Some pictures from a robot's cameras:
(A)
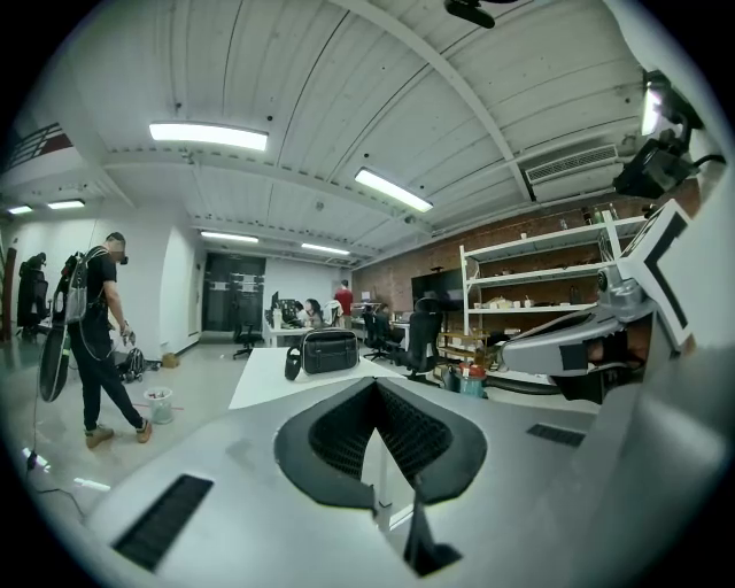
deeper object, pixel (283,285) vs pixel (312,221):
Pixel (283,285).
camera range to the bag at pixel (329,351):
0.67 meters.
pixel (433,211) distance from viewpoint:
2.79 meters.
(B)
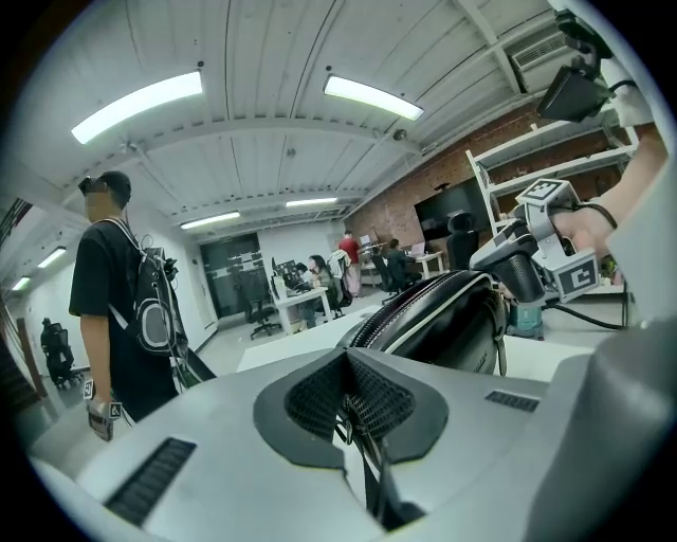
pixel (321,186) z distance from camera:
3.32 meters.
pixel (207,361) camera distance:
1.90 meters.
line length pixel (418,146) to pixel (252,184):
3.11 meters.
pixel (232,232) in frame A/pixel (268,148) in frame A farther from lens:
Pixel (232,232) in frame A.
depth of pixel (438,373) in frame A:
2.19 meters.
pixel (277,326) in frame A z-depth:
2.07 meters.
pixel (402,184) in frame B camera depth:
3.00 meters.
